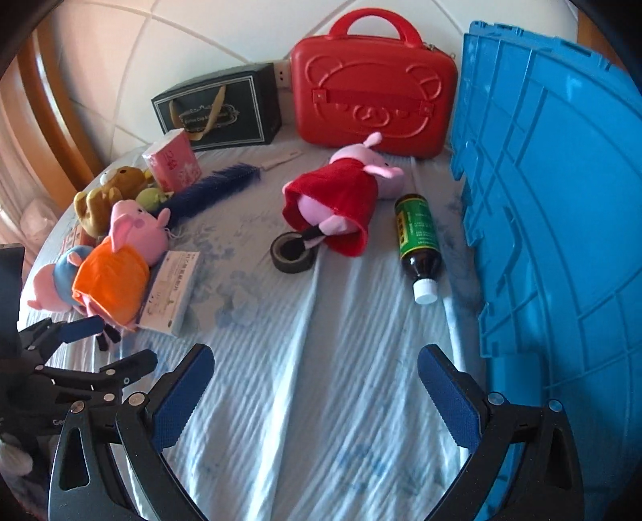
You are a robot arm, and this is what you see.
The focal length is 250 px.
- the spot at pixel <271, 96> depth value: 0.431 m
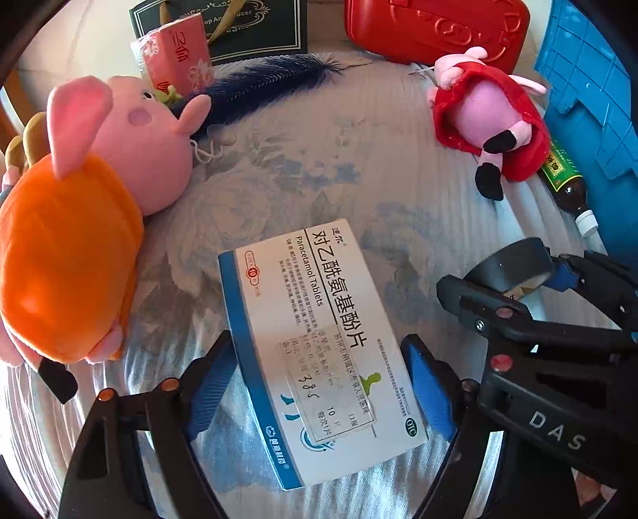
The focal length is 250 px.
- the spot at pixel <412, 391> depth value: 0.094 m
